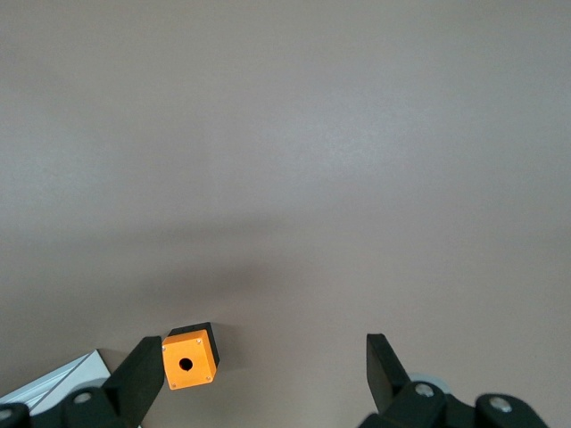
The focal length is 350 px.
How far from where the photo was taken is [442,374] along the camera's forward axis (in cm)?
62.2

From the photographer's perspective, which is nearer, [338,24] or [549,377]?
[338,24]

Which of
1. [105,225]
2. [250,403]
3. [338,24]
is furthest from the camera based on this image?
[250,403]

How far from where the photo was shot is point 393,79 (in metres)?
0.559

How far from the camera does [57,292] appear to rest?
1.972 ft

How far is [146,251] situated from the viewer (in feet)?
1.948

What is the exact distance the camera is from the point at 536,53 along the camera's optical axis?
554 millimetres

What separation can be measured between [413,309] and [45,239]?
2.143ft

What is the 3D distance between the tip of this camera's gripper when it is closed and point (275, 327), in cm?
46.8

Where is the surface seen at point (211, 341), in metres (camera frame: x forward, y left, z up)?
(0.592, 0.132, -0.216)

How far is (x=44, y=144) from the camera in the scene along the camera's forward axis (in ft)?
1.878

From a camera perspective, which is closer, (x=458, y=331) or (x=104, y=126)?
(x=104, y=126)

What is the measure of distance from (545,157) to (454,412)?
62.9 cm

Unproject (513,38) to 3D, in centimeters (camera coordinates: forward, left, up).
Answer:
(55.1, -36.4, 28.5)

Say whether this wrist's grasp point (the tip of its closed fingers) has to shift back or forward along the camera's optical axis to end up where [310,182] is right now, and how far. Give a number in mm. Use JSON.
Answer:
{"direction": "forward", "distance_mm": 416}

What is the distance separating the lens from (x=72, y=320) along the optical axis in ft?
1.991

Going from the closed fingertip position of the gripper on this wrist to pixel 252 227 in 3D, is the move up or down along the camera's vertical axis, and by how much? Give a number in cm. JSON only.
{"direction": "up", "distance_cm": 3.9}

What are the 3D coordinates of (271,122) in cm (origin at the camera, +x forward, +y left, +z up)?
(56.8, 2.6, 15.3)

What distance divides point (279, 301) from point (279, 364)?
4.62 inches

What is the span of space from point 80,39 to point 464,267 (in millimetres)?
744

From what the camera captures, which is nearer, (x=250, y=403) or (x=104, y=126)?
(x=104, y=126)

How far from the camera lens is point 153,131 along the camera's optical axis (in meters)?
0.570

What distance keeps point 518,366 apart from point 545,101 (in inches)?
18.36

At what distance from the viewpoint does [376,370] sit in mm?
133

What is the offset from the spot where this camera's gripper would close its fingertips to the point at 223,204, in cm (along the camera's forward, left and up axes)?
(42.1, 9.8, 7.8)

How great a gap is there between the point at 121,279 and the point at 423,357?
0.553m

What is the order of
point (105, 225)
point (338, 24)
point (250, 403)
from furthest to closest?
1. point (250, 403)
2. point (105, 225)
3. point (338, 24)
